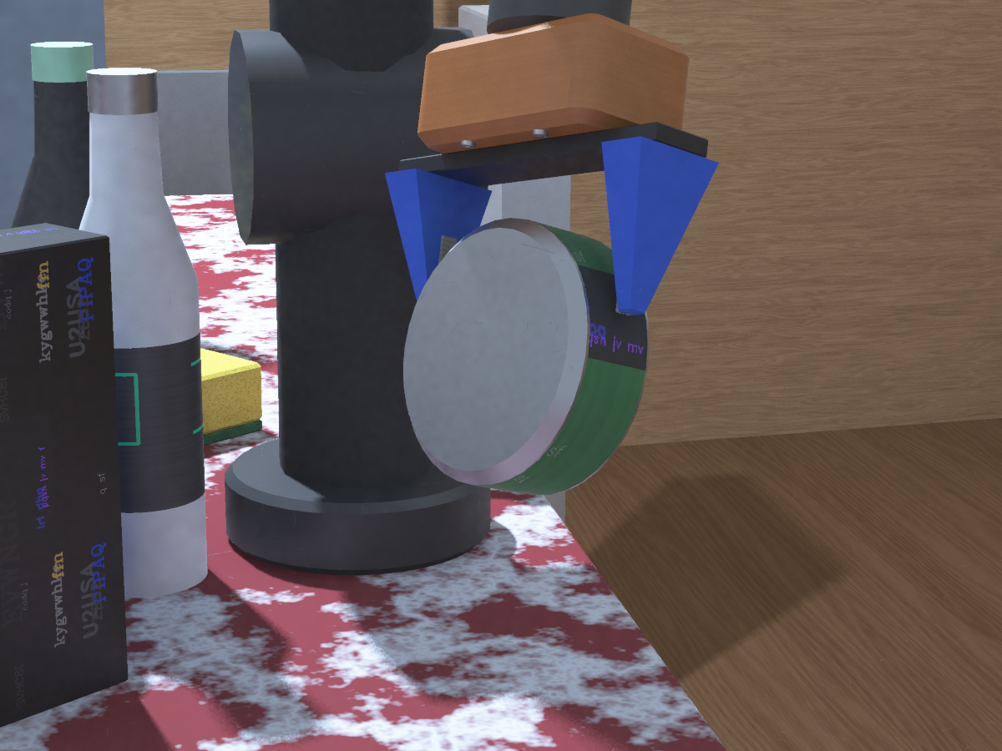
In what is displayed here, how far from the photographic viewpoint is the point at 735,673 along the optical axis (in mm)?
3000

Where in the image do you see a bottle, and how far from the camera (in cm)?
(149, 339), 86.2 cm

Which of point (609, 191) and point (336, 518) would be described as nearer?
point (609, 191)

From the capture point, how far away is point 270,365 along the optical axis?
129.8 centimetres

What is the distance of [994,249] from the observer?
4.28 m

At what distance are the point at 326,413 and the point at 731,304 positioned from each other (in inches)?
128.79

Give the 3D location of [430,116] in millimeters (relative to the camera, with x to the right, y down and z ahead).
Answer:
(-23, -85, 648)

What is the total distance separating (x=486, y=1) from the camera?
151.43 inches

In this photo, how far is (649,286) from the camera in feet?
1.97

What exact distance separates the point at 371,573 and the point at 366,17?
0.25 metres

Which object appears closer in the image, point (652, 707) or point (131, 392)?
point (652, 707)

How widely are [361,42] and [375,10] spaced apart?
0.050ft

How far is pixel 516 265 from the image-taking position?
2.019ft

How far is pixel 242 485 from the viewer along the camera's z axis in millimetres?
938

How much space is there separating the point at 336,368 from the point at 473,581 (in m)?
0.12

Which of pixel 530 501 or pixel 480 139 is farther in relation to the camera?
pixel 530 501

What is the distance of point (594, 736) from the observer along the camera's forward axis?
2.471 ft

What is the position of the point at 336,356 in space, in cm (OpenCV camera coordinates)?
(-7.6, -0.9, 91.7)
